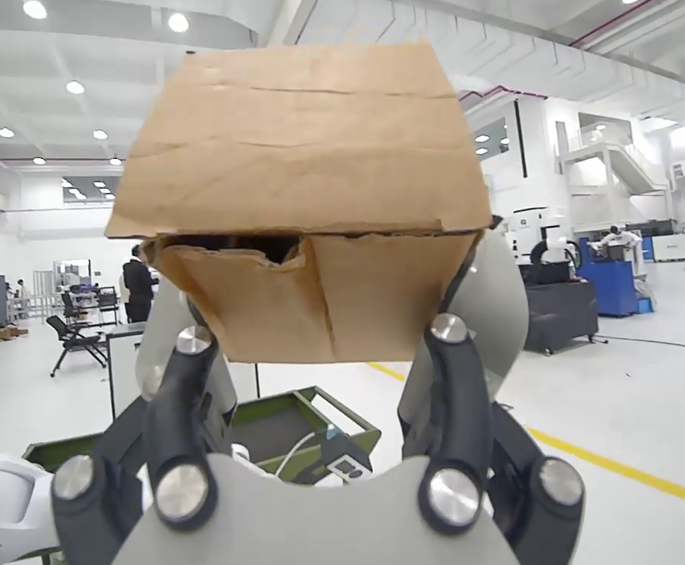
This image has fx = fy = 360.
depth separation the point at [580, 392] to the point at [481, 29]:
2.02 metres.
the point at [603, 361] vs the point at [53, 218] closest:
The point at [603, 361].
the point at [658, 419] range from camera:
2.22 metres.
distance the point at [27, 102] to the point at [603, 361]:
8.75 metres.
